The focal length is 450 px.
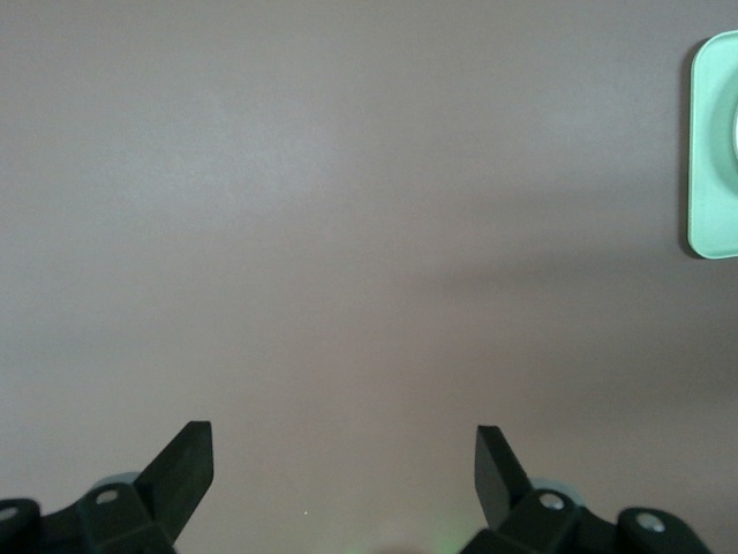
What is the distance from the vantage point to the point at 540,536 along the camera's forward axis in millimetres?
95

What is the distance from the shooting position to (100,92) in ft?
1.820

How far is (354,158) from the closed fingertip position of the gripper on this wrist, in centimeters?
45.3

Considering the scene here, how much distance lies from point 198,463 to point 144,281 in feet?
1.753

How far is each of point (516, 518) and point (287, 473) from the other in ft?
2.070

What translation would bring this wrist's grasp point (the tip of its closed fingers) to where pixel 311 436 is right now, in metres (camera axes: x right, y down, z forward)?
(-0.078, 0.164, 0.486)

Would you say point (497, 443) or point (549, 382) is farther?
point (549, 382)

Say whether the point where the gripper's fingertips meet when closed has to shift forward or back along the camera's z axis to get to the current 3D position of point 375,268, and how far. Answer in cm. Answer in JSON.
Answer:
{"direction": "forward", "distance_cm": 42.7}

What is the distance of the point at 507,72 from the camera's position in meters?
0.532

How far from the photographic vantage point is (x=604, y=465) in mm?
641

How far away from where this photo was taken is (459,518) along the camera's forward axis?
67.1 cm

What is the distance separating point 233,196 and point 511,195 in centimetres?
35.6

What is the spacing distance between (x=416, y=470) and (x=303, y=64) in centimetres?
57.3

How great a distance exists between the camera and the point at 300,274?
59.7 cm

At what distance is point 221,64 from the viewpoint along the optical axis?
54.2 cm

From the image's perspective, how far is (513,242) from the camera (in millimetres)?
577

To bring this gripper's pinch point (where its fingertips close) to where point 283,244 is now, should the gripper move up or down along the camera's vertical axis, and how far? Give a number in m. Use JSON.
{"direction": "up", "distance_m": 0.112}

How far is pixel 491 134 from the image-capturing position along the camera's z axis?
548mm

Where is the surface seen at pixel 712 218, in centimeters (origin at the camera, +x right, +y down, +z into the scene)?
(42.7, -8.0, 55.7)

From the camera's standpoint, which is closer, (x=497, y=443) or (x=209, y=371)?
(x=497, y=443)

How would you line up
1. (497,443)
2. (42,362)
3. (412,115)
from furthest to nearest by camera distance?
(42,362), (412,115), (497,443)

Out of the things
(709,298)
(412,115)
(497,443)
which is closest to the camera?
(497,443)

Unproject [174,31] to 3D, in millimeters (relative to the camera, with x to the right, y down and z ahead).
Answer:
(-240, -303, 536)

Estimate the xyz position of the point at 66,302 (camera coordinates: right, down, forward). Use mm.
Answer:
(-428, 29, 618)

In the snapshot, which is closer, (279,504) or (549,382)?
(549,382)

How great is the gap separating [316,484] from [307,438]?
7.8 cm

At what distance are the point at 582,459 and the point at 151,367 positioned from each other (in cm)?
63.4
